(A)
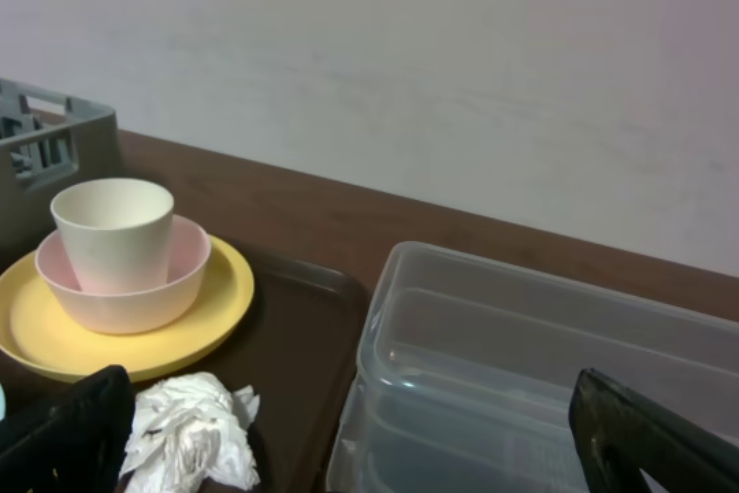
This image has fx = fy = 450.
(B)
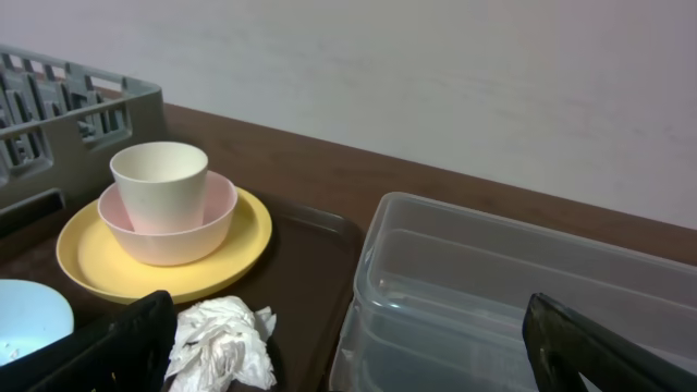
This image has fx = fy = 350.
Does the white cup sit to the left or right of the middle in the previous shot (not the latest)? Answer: left
